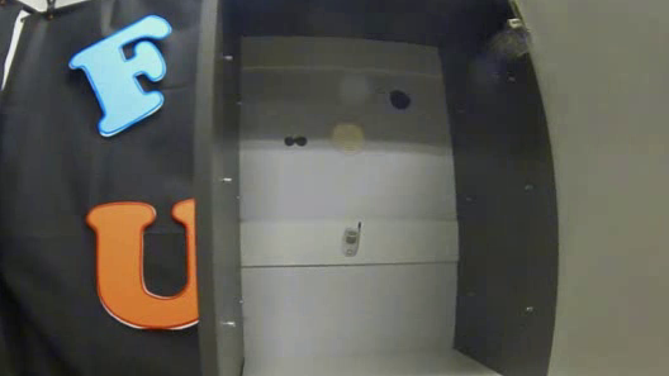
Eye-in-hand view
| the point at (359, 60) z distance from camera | 0.652 meters. |
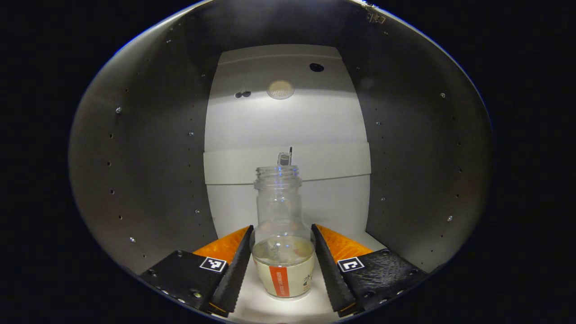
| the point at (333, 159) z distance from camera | 0.245 meters. |
